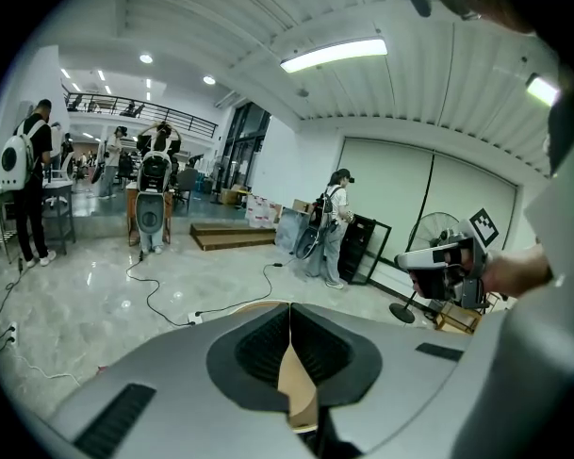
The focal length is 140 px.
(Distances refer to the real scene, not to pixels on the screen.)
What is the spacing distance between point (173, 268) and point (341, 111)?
3.722m

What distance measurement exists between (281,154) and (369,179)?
2310 mm

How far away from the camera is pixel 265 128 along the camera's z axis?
449.4 centimetres

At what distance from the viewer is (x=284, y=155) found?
3.504 meters

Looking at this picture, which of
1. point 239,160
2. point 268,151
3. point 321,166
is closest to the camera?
point 321,166

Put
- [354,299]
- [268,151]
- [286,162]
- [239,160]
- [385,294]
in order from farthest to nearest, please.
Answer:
[239,160], [268,151], [286,162], [385,294], [354,299]

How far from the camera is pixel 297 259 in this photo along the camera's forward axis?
253.4cm

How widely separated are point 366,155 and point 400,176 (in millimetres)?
786

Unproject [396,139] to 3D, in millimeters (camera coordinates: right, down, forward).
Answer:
(1968, -1646, 1949)

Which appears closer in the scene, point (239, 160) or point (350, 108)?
point (350, 108)

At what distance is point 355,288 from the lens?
79.00 inches

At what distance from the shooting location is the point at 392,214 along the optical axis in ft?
7.228

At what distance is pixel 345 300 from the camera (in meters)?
1.666

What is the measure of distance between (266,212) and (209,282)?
2120 millimetres

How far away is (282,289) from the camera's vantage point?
1590 mm

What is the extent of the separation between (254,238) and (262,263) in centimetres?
74.6

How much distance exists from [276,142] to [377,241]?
11.633ft

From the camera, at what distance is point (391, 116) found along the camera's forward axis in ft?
5.851

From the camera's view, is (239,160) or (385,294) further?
(239,160)

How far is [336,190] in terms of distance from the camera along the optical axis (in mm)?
1807

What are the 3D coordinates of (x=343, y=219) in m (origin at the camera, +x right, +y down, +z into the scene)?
(0.738, -0.137, 1.786)

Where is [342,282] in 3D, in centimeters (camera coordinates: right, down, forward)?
(89.3, 84.8, 212.4)

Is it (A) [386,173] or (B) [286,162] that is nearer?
(A) [386,173]
